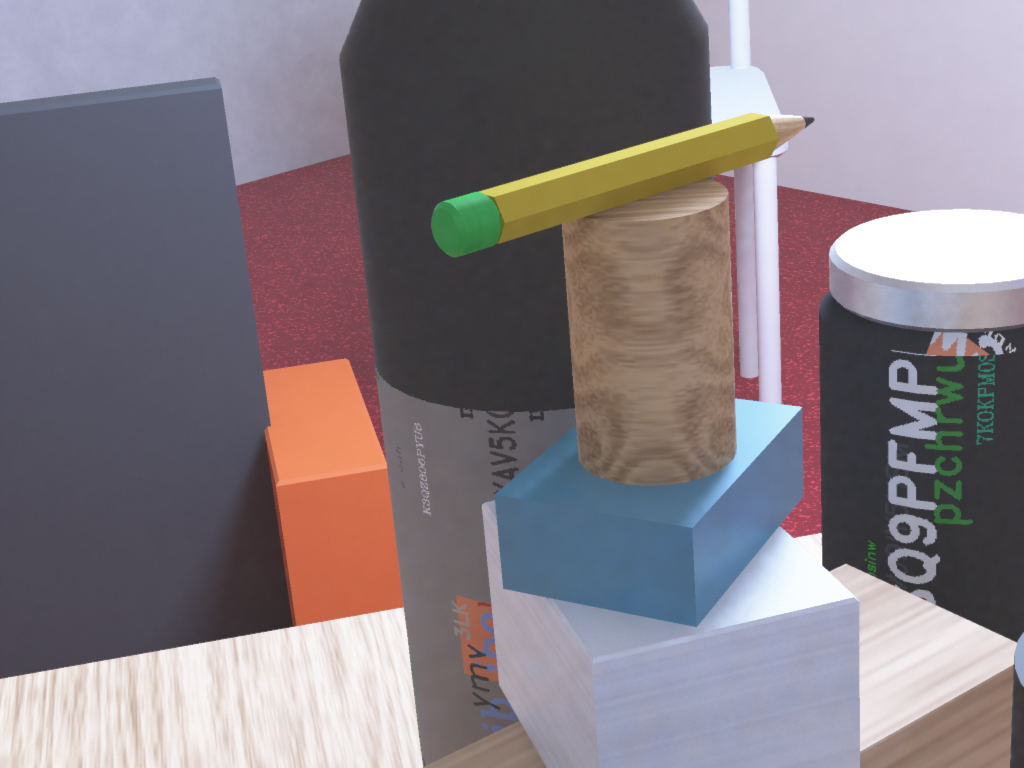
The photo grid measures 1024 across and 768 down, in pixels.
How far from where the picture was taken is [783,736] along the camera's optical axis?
32.9cm

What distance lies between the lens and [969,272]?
0.486 m

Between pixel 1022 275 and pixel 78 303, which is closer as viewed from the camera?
pixel 1022 275

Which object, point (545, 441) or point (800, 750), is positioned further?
point (545, 441)

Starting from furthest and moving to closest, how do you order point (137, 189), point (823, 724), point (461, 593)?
point (137, 189) > point (461, 593) > point (823, 724)

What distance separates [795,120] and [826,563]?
0.239 m

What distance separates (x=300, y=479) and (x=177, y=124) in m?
0.374

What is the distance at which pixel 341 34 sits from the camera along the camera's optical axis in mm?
3874

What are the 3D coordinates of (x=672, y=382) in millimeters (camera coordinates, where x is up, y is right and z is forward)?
(0, 30, 320)

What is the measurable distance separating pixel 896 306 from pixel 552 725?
0.196 m

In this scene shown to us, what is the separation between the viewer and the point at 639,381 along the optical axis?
0.320m

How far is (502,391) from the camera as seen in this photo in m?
0.390

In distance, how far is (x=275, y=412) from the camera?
184.5 centimetres

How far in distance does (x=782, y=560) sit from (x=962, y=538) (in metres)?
0.182

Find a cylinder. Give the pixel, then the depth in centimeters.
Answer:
[653, 336], 31.6 centimeters

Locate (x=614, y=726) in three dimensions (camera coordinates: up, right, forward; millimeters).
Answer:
(-64, 19, 317)

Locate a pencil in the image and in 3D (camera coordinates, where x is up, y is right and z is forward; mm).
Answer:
[607,181], at (37, 18, 310)

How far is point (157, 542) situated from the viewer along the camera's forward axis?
72.04 inches

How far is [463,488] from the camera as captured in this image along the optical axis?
1.325ft
